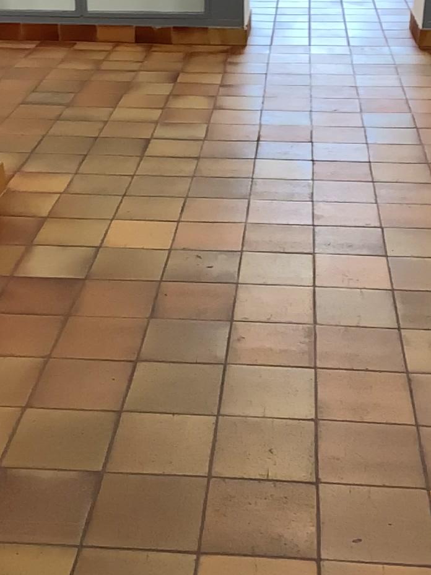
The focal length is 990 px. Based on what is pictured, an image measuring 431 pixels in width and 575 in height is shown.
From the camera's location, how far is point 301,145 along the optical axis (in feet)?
14.7

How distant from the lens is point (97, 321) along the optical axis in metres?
3.01

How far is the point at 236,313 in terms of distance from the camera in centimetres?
306

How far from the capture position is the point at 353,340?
2906 mm

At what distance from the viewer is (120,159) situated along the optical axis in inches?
170

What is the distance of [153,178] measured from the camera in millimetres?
4112

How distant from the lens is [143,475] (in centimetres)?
236

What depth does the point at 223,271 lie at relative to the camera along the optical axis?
332 cm

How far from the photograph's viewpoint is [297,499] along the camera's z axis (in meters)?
2.28
